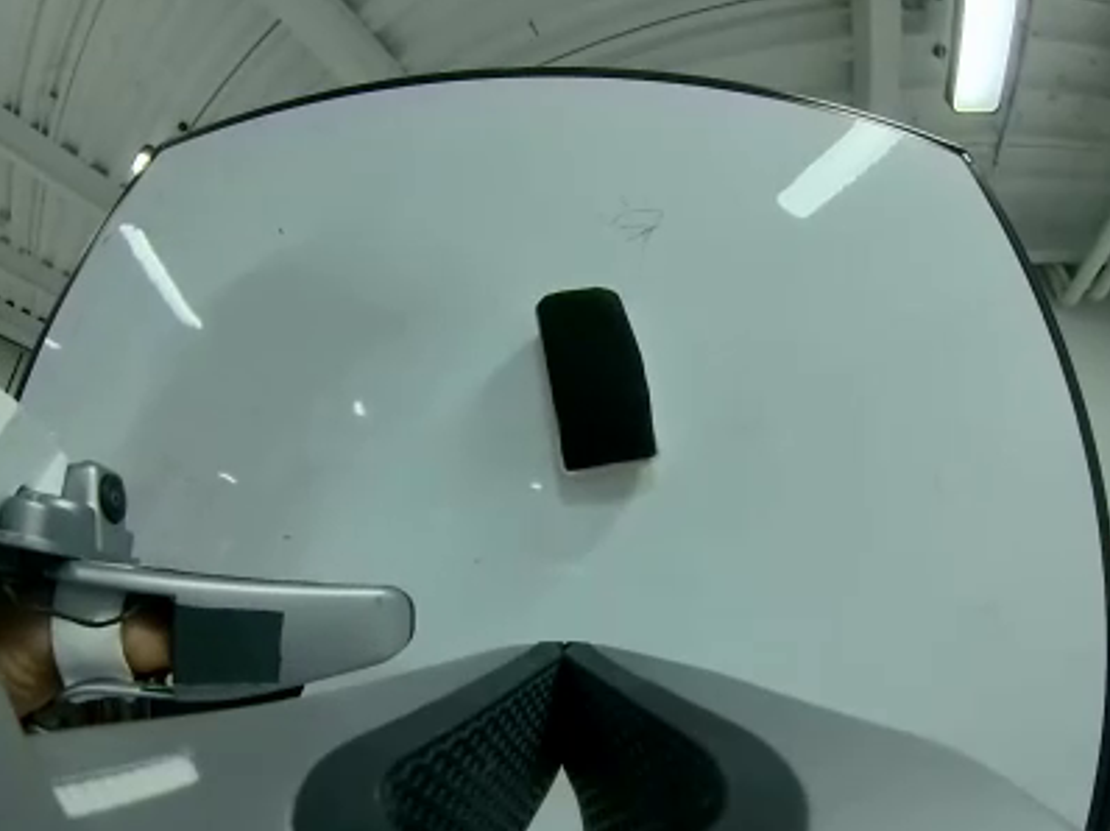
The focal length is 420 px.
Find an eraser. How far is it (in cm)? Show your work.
Position in the image: (595, 377)
Opposite edges: (581, 287), (612, 463)
Apparent size = sqrt((612 - 581)**2 + (463 - 287)**2) = 179 px
True size ~ 10.8 cm
Depth = focal length * true size / apparent size = 420 * 10.8 / 179 = 25.3 cm
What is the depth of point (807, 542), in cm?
22.6
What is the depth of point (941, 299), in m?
0.275
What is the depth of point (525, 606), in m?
0.220
